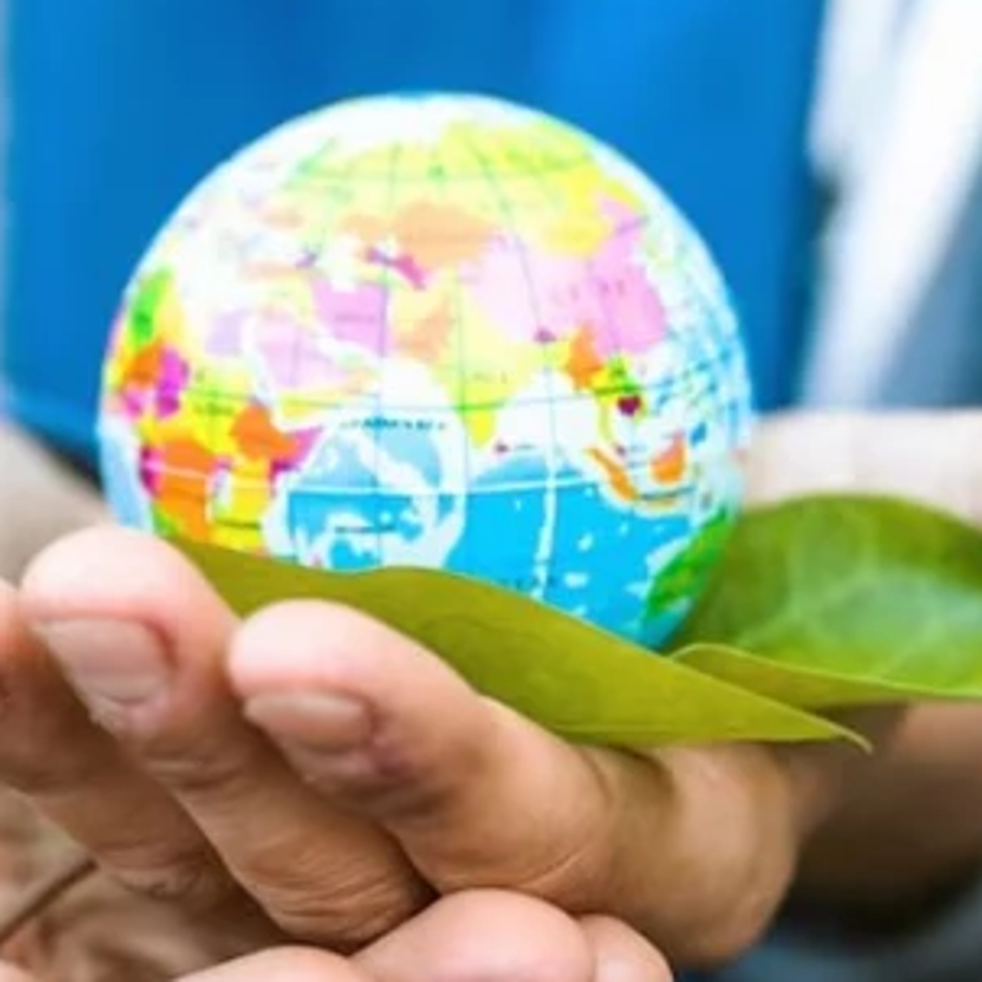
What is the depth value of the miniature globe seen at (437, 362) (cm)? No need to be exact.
58

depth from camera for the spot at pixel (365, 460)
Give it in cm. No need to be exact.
58

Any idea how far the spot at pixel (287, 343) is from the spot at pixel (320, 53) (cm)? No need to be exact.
10

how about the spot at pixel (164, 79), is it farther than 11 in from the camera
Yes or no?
Yes.

